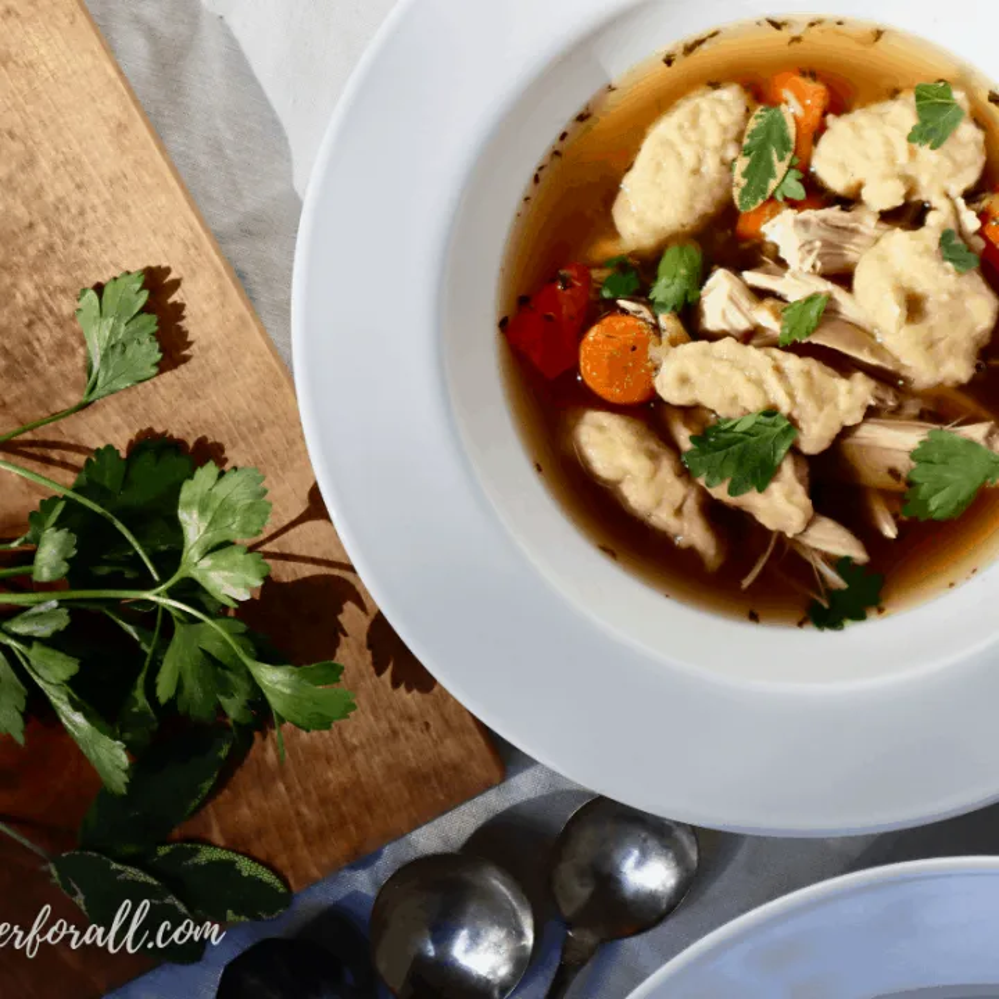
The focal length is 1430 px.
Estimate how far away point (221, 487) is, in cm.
32.6
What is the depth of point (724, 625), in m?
0.353
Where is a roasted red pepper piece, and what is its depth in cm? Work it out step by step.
Pixel: (554, 322)
Edges: (534, 366), (579, 264)
Span in pixels = √((579 - 534)² + (366 - 264)²) = 111 px
True span ≈ 2.8 cm
Depth = focal length · true span / span in pixels = 1430 · 2.8 / 111 = 36.1 cm
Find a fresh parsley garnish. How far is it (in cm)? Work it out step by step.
Pixel: (118, 336)
Edges: (113, 394), (124, 274)
Span in pixels = √((124 - 113)² + (394 - 274)²) = 121 px
True span ≈ 2.8 cm
Depth = focal length · true span / span in pixels = 1430 · 2.8 / 121 = 33.1 cm
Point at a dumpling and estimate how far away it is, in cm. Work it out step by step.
Pixel: (897, 160)
Edges: (815, 154), (984, 158)
Span in pixels = √((984 - 815)² + (158 - 154)²) = 169 px
True span ≈ 4.1 cm
Depth = focal length · true span / span in pixels = 1430 · 4.1 / 169 = 34.7 cm
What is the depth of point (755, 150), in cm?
35.1
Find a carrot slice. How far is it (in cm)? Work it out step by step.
Pixel: (802, 108)
Edges: (795, 70), (810, 164)
Span in pixels = √((810 - 795)² + (164 - 70)²) = 95 px
True span ≈ 2.4 cm
Depth = focal length · true span / span in pixels = 1430 · 2.4 / 95 = 36.1 cm
